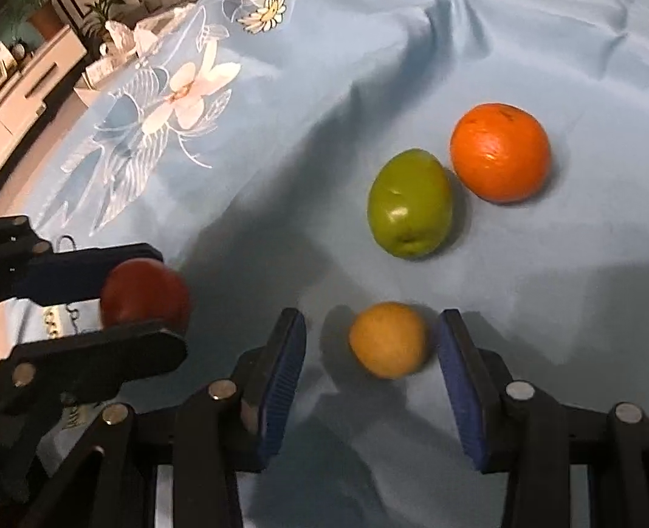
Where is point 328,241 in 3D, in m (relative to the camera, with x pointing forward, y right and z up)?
(0.158, 0.002, 0.010)

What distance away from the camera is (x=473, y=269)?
13.5 centimetres

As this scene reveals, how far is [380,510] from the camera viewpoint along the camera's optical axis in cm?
10.6

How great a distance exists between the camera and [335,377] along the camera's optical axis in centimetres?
13.3

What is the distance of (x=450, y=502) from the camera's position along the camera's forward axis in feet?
0.331

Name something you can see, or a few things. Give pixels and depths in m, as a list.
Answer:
- orange (499, 151): 0.121 m
- small yellow fruit (388, 340): 0.116 m
- green fruit (411, 204): 0.125 m

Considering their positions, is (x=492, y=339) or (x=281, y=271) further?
(x=281, y=271)

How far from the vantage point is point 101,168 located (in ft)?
0.777

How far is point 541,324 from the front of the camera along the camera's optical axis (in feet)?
0.385

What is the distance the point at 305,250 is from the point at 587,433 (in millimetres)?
125

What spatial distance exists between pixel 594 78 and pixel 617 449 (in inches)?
7.73

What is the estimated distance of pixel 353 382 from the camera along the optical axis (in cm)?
13.0

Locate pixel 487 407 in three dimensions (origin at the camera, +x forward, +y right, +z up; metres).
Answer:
(0.072, 0.034, -0.032)

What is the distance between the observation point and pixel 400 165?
0.133 m

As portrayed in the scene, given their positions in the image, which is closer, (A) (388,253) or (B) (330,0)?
(A) (388,253)

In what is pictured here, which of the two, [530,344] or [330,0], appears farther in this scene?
[330,0]

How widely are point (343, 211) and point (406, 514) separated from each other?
0.124 metres

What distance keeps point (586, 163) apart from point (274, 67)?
210mm
